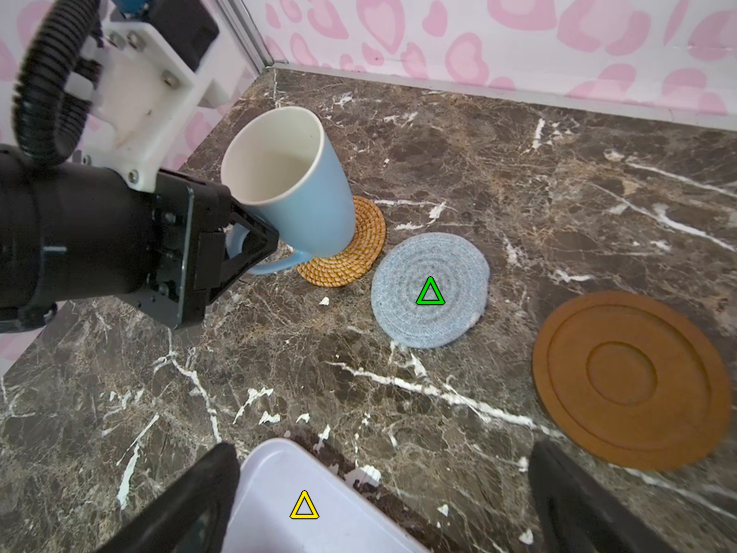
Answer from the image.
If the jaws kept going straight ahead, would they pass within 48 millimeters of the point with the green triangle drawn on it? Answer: Nope.
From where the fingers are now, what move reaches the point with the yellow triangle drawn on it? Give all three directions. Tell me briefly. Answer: Travel 56 millimeters to the left, 165 millimeters down and 81 millimeters forward.
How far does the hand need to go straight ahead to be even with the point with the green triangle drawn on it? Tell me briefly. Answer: It's 184 millimeters.
